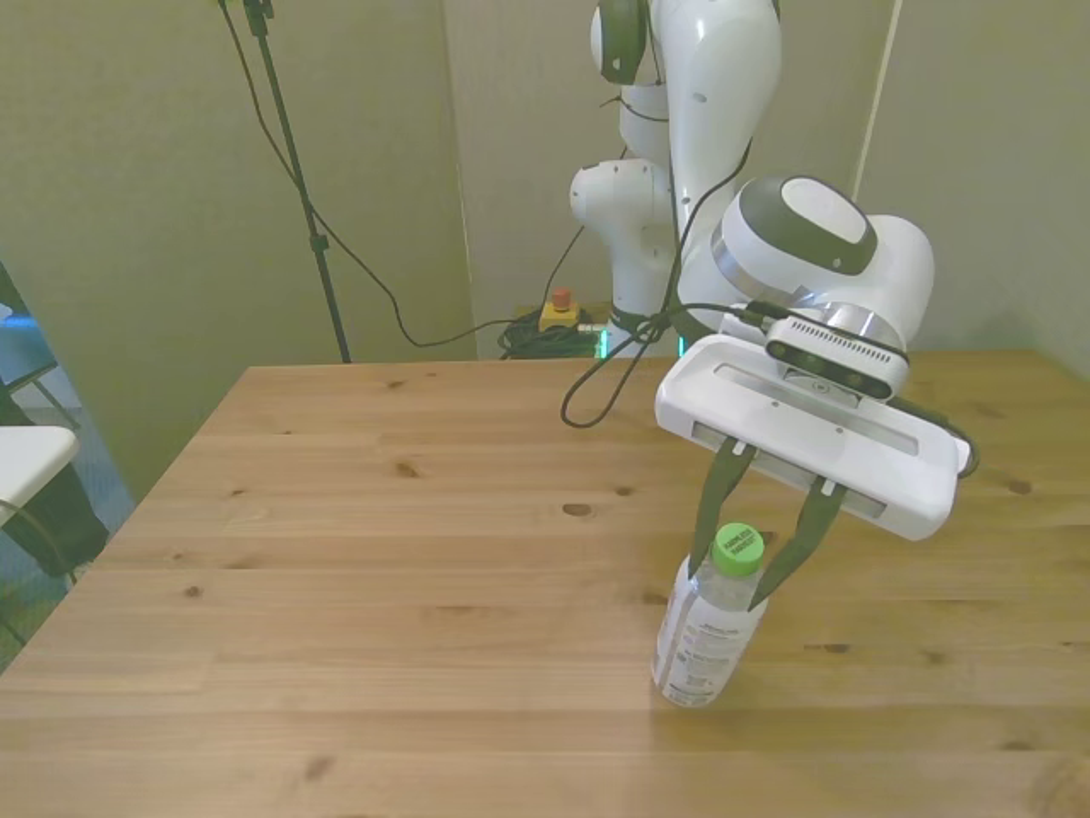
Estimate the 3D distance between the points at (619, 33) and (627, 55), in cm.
2.4
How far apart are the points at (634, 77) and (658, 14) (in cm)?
7.5
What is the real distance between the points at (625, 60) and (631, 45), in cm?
2.2
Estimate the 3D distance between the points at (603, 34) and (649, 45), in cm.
5.9
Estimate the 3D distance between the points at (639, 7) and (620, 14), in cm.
2.3
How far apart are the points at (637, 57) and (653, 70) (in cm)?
3.0
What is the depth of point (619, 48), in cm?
74.9
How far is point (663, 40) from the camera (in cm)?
73.0
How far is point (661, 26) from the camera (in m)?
0.721
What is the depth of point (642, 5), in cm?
71.5
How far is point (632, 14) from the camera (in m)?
0.723
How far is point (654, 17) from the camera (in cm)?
72.1
